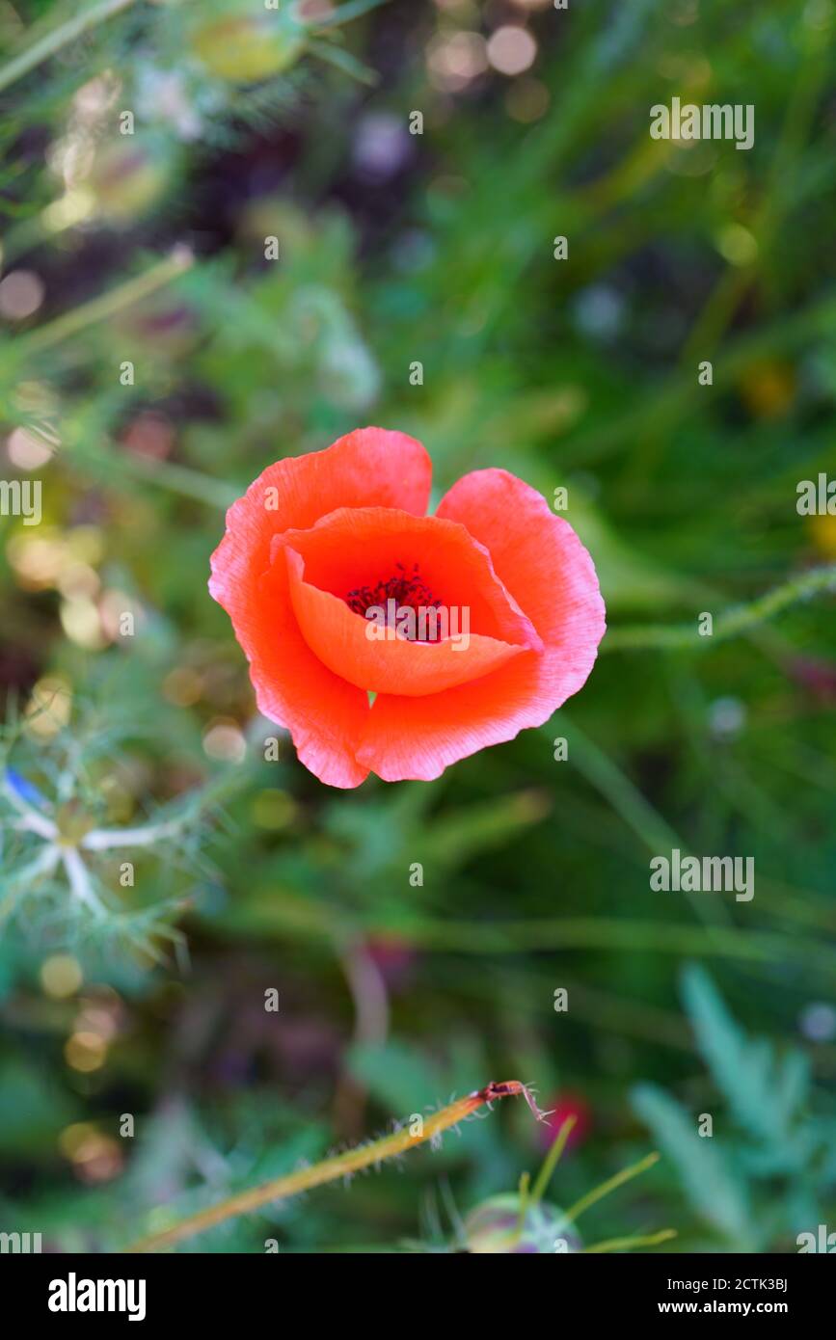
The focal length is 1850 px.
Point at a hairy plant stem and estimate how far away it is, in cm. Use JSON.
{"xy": [319, 1172], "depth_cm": 28.6}
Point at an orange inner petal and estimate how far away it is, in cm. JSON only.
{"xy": [409, 550], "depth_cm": 30.7}
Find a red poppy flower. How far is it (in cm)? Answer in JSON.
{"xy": [402, 564], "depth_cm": 31.2}
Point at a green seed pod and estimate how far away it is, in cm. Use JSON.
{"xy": [516, 1236], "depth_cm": 33.4}
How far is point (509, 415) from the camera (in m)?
0.489
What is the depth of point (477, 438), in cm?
47.7
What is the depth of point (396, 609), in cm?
31.5
